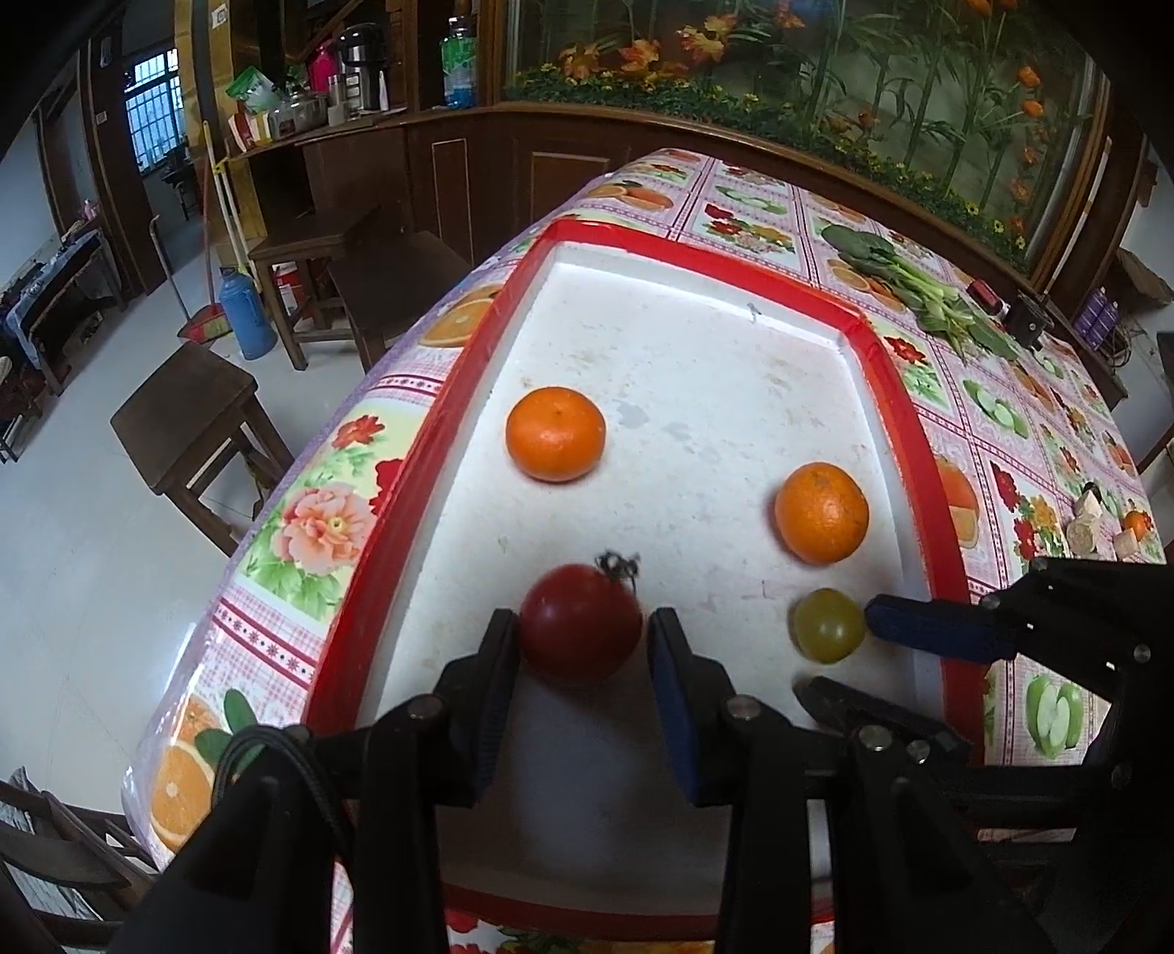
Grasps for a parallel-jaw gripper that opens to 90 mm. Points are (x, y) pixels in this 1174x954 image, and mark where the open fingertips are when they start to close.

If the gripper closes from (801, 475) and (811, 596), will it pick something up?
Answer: Yes

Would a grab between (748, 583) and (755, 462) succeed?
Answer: No

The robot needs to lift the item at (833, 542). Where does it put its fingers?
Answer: [[755, 475], [856, 586]]

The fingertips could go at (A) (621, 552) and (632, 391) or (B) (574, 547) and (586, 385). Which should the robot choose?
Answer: B

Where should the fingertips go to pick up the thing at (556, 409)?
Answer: [[477, 446], [629, 459]]

